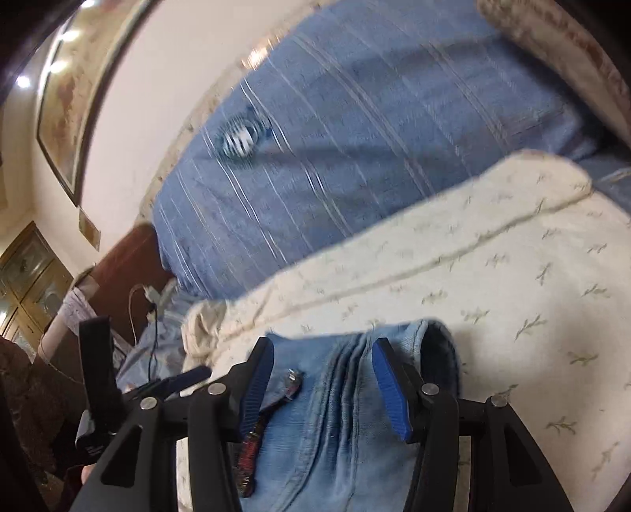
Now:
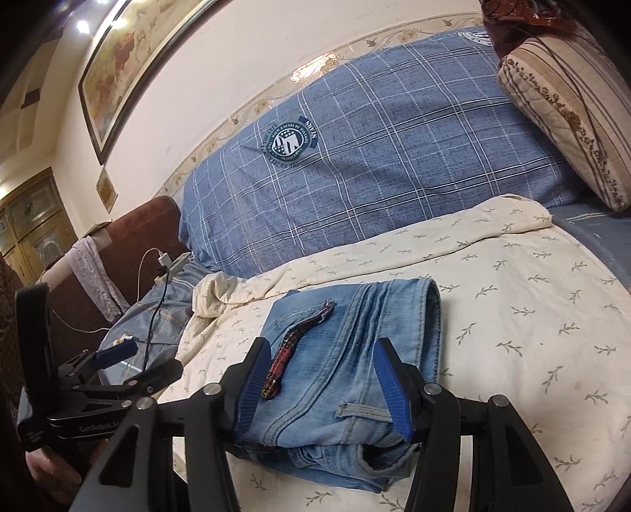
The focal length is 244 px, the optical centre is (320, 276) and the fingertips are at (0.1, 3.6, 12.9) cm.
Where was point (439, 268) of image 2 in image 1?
[457, 279]
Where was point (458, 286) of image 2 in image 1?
[488, 313]
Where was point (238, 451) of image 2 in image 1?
out of view
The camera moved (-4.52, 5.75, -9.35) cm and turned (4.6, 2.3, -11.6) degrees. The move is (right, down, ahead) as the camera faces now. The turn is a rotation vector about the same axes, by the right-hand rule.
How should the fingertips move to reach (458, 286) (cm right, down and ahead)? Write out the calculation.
Match in image 1: (488, 313)
Lens distortion: too large to triangulate
Depth by eye ≈ 25.8 cm
Right of the camera ≈ 16.6 cm
Down from the camera ≈ 1.2 cm
Offset = (right, down, depth) − fingertips = (16.6, 1.2, 25.8) − (0.1, 3.6, 12.9) = (16.5, -2.4, 12.9) cm
Would closing now pinch that exact spot? no
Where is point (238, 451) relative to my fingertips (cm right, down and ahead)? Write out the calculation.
Match in image 1: out of view, so can't triangulate
Depth by eye ≈ 20.5 cm
Right of the camera ≈ -8.9 cm
Down from the camera ≈ 19.2 cm
Offset = (right, down, depth) − fingertips = (-8.9, 19.2, 20.5) − (0.1, 3.6, 12.9) = (-9.0, 15.6, 7.6) cm
Would closing now pinch that exact spot? no
